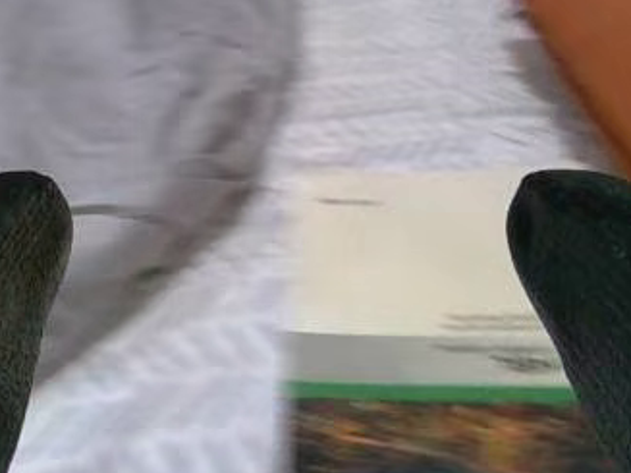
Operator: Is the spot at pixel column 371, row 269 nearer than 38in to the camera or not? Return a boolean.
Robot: True
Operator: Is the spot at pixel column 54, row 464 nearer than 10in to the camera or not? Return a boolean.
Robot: False
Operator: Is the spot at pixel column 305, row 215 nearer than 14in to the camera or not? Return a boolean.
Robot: False
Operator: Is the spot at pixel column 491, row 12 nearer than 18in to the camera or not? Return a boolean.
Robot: False
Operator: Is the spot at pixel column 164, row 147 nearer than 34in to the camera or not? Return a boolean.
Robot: True
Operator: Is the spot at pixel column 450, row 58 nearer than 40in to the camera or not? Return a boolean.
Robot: True
